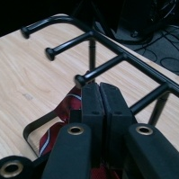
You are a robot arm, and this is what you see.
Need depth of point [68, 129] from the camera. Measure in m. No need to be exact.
0.07 meters
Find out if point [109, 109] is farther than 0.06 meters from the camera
Yes
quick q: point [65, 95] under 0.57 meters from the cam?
Yes
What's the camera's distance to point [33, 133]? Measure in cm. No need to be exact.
31 centimeters
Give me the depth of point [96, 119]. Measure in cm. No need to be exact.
8 centimeters
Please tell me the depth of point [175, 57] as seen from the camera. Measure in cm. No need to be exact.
155 centimeters
